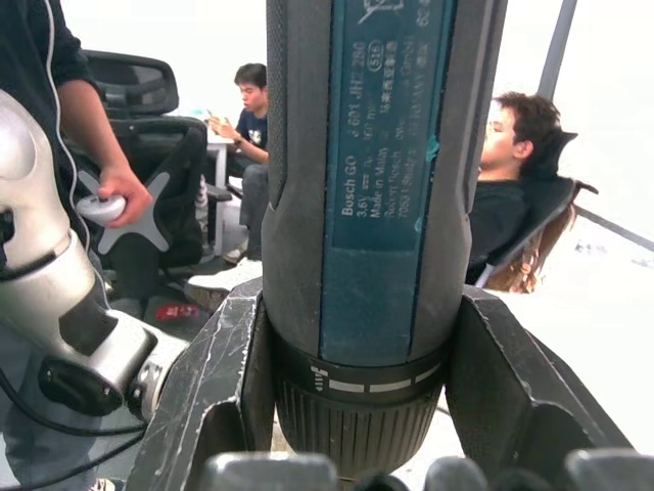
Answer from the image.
**Tell me how far into the scene point (381,435) sits, measured from the camera.
(A) 3 inches (B) 5 inches**
A

**Along the viewing direction, how far away is point (565,219)?
(A) 30 inches (B) 20 inches (C) 46 inches**
C

**How far away does point (538,270) sit from the point where this was shot?
(A) 48 inches (B) 18 inches (C) 29 inches**
A

**closest to cam between point (288,65) and point (582,338)?
(A) point (582,338) (B) point (288,65)**
B

